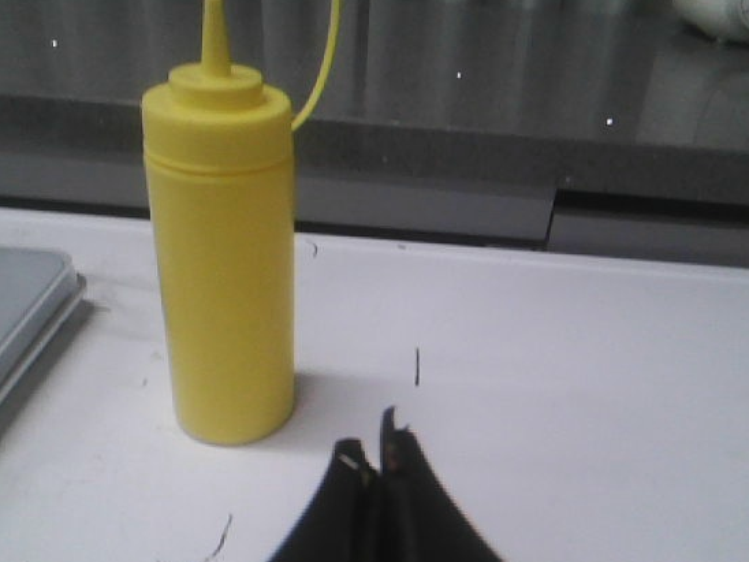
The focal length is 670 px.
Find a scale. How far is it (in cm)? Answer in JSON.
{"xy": [3, 300], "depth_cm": 37.3}
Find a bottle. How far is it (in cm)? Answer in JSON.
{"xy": [219, 136], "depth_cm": 25.8}
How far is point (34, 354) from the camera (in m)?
0.363
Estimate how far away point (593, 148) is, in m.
0.487
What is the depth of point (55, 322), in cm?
38.5
